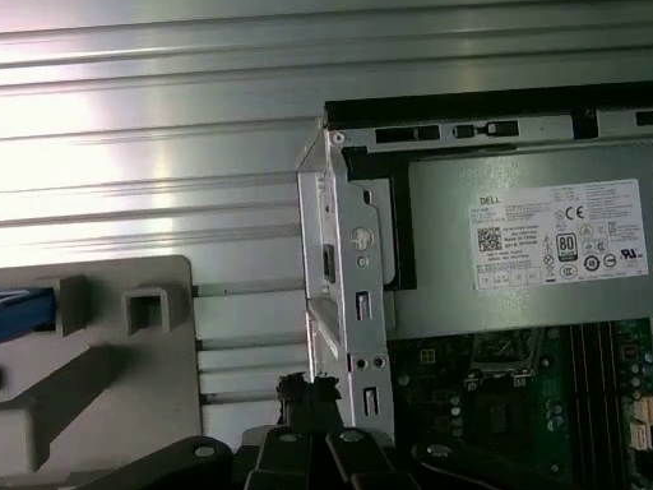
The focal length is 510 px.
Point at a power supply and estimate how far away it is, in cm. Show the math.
Location: (528, 246)
Endpoints: (523, 146), (539, 325)
Apparent span = √((539 − 523)² + (325 − 146)²) = 180 px
True span ≈ 7.8 cm
Distance from the camera = focal length × true span ÷ apparent span = 510 × 7.8 ÷ 180 = 22.1 cm
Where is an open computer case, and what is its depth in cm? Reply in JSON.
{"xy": [342, 234], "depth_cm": 20.3}
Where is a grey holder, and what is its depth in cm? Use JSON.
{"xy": [109, 412], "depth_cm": 36.1}
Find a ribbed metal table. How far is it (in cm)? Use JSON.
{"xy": [121, 29], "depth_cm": 37.9}
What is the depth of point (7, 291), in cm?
35.2
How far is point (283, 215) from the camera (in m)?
0.375
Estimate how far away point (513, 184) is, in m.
0.219
